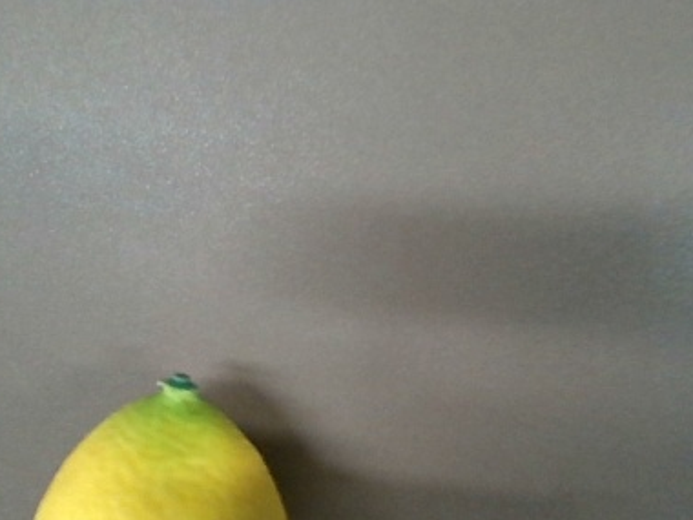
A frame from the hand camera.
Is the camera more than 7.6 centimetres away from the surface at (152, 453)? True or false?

true

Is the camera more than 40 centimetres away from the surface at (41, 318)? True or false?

false

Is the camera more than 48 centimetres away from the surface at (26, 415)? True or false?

false

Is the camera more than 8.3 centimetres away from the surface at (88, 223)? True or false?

true

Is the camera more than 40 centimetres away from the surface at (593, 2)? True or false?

false

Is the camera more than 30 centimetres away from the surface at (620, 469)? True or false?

false

